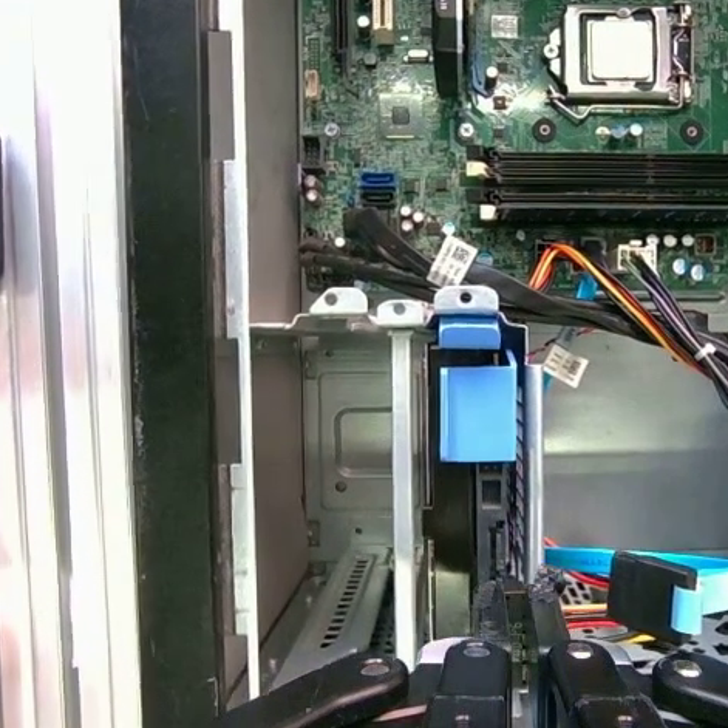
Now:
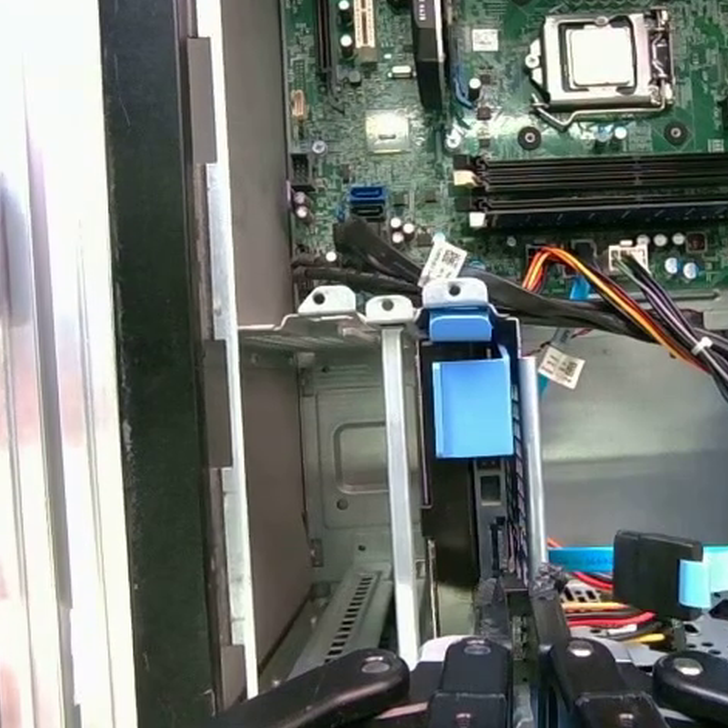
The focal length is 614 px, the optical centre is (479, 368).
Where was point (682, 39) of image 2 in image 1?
[704, 36]
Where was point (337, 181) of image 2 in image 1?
[348, 165]
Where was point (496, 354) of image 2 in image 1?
[504, 360]
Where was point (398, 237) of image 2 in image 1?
[407, 225]
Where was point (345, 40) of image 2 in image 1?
[362, 21]
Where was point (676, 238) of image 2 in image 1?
[685, 240]
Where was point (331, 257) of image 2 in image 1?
[340, 242]
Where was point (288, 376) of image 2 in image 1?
[292, 359]
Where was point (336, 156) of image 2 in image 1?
[348, 140]
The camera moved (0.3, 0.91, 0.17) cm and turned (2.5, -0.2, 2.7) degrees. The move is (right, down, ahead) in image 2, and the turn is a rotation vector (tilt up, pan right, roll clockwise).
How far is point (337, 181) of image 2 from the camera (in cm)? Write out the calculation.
In image 1: (348, 165)
Lens distortion: small
With the camera's turn undone = (348, 165) rotated by (-2.5, 0.2, -2.7) degrees = (343, 201)
Disparity in y = 201 - 181 = 20 px
Pixels from centre = 201 - 368 = -167 px
Depth = (focal length * move down - pixels from centre * move ahead) / disparity = (614 * 0.91 - (-167) * 0.17) / 20 = (558.74 - (-28.39)) / 20 = 587.13 / 20 = 29.4 cm
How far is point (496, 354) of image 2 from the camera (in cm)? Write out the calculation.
In image 1: (504, 360)
Lens distortion: small
With the camera's turn undone = (504, 360) rotated by (-2.5, 0.2, -2.7) degrees = (506, 386)
Disparity in y = 386 - 354 = 32 px
Pixels from centre = 386 - 368 = 18 px
Depth = (focal length * move down - pixels from centre * move ahead) / disparity = (614 * 0.91 - 18 * 0.17) / 32 = (558.74 - 3.06) / 32 = 555.68 / 32 = 17.4 cm
